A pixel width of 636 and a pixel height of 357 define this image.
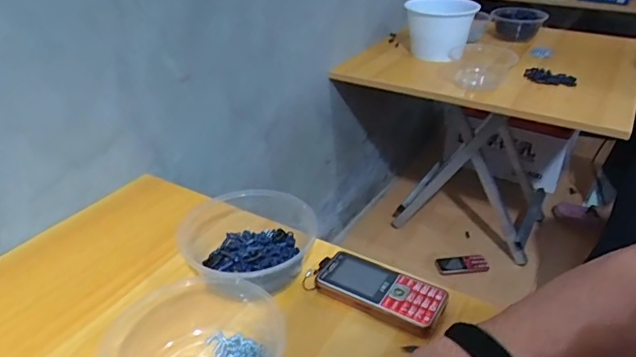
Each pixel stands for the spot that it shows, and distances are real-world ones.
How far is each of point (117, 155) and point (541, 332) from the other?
22.85 inches

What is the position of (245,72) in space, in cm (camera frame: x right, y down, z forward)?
(-12.8, -18.9, 86.4)

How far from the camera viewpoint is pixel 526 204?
152.0 cm

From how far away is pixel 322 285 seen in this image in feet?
1.633

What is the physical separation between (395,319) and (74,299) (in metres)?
0.341

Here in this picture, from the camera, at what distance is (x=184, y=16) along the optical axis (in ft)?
2.325

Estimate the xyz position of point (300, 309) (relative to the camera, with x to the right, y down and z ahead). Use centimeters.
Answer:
(-1.8, 13.6, 50.0)

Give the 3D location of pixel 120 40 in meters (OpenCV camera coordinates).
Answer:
(-0.258, -0.181, 0.636)

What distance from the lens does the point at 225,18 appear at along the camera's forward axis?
2.603ft

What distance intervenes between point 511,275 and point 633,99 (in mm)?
523

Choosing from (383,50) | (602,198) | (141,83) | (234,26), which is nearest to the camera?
(141,83)

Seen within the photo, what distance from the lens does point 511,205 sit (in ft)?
5.025

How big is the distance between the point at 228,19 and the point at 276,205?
37.6cm

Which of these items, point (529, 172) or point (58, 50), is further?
point (529, 172)

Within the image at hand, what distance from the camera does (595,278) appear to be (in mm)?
342

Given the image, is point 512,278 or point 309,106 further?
point 512,278

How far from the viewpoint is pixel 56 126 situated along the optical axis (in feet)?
1.948

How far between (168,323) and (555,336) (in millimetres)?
345

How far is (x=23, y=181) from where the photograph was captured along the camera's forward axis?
22.68 inches

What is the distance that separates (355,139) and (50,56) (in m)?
0.879

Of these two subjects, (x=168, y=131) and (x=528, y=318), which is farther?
(x=168, y=131)

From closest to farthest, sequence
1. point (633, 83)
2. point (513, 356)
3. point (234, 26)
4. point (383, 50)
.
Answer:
point (513, 356) → point (234, 26) → point (633, 83) → point (383, 50)

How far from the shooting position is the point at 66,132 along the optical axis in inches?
24.04
